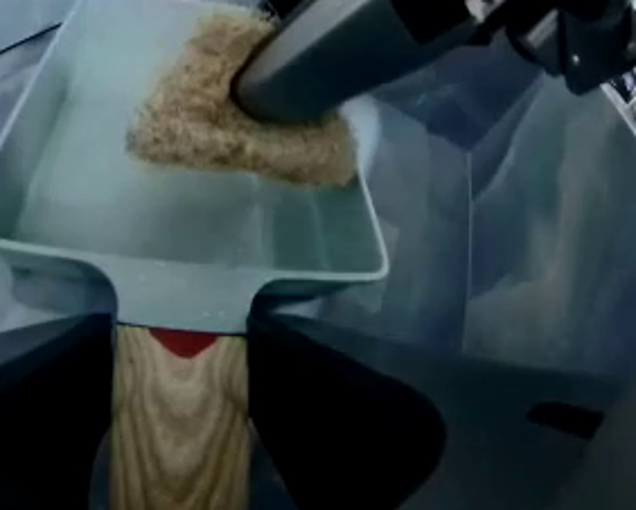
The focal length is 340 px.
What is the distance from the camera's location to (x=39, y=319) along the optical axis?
0.107 metres

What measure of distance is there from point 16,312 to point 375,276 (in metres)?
0.142

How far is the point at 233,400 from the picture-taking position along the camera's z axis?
0.095 meters

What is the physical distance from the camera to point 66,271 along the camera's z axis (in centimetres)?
10.1

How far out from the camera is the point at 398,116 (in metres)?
0.285

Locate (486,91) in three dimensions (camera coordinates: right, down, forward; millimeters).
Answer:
(141, -116, 260)

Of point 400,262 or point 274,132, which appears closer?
point 274,132

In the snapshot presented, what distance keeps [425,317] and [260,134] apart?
13.3cm

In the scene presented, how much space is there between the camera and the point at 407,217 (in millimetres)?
226

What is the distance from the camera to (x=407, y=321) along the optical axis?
0.621ft

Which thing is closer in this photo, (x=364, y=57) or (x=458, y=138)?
(x=364, y=57)

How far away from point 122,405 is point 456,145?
1.007 ft

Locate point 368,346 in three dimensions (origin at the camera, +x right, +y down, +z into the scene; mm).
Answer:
(11, 20, 82)

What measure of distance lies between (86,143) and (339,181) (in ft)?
0.425

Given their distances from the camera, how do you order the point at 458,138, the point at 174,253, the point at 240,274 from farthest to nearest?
the point at 458,138 → the point at 174,253 → the point at 240,274

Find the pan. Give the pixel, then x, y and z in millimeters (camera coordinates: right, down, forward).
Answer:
(84, 172), at (-110, -35, 134)

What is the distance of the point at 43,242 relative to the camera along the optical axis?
117 mm

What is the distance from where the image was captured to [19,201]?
0.363 feet
